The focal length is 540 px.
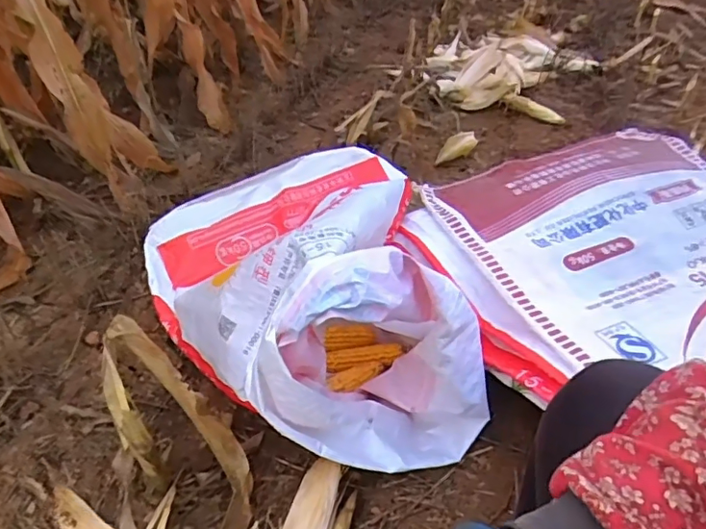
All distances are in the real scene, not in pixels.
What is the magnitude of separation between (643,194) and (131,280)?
101.9cm

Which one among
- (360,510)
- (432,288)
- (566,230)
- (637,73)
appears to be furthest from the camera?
(637,73)

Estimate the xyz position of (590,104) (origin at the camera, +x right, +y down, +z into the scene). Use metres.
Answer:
(0.891, -0.602, 2.030)

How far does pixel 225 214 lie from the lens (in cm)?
100.6

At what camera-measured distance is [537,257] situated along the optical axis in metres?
0.88

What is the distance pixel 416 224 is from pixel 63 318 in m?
0.69

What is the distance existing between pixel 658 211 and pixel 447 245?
38.3cm

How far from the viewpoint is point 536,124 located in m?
1.84

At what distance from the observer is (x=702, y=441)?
0.932 feet

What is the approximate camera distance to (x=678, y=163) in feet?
3.48

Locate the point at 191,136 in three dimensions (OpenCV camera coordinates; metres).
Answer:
(-0.472, -0.376, 1.583)

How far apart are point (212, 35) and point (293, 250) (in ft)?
4.21

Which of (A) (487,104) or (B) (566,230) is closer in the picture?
(B) (566,230)

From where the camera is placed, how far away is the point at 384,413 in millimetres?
836

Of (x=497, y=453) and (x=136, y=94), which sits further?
(x=136, y=94)

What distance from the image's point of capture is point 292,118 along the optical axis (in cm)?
175.5

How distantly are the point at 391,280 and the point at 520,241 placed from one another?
371mm

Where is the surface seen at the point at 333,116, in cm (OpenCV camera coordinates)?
(-6.5, -48.7, 178.2)

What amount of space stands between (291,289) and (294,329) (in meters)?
0.05

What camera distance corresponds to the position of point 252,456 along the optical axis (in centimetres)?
84.4

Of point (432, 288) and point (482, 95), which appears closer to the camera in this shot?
point (432, 288)

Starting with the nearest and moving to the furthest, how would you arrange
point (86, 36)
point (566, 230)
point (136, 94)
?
1. point (566, 230)
2. point (136, 94)
3. point (86, 36)

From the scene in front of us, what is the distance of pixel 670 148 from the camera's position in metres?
1.10
